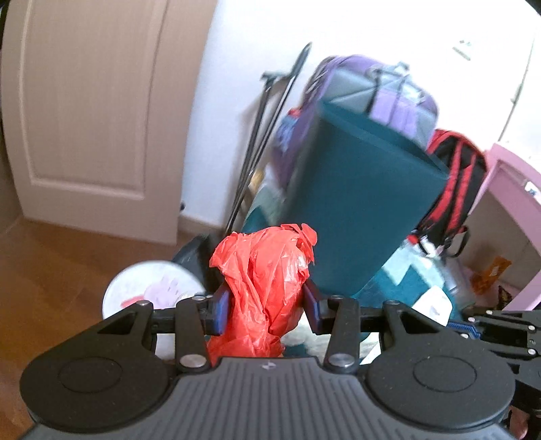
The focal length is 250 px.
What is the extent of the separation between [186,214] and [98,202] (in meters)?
0.352

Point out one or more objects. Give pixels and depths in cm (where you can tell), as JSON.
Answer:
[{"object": "beige door", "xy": [91, 112], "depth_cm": 55.2}, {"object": "purple backpack", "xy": [378, 91], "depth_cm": 43.9}, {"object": "wooden floor", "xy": [50, 271]}, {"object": "crumpled red plastic bag", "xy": [267, 287], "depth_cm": 12.3}, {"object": "teal backrest", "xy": [358, 210], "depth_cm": 32.9}]

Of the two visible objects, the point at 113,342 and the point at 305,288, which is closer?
the point at 113,342

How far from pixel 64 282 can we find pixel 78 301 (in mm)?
106

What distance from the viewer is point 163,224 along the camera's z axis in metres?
0.854

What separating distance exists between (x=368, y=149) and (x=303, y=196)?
0.391ft

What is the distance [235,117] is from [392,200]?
0.556 meters

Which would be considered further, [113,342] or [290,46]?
[290,46]

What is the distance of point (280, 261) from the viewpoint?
127 mm

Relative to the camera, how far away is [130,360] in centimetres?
5.4

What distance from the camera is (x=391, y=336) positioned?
6.9cm

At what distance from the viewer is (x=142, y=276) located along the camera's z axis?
594 millimetres

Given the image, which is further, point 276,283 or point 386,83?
point 386,83

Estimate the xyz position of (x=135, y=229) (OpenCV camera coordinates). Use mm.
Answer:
(-502, 24, 855)

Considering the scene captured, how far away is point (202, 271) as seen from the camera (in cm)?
81.7

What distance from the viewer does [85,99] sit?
521mm

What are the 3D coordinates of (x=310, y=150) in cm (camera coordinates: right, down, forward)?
(5.5, -9.7, 32.7)

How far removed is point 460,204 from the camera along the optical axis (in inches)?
24.34
